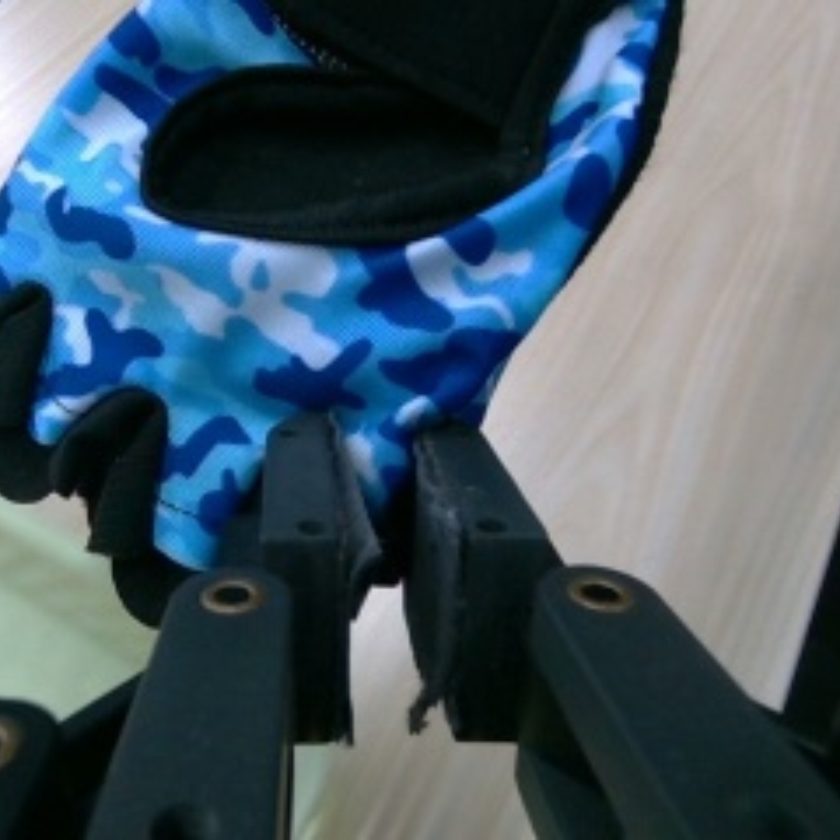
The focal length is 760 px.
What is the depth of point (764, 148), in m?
0.299
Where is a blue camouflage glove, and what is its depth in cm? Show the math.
Location: (320, 180)
Endpoints: (87, 63), (503, 365)
Size in the image = √((503 - 87)² + (365 - 63)²) = 514 px
Real size ≈ 6.9 cm
Distance = focal length × real size / size in the image = 760 × 6.9 / 514 = 10.2 cm
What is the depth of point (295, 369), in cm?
9.6
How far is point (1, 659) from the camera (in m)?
0.243
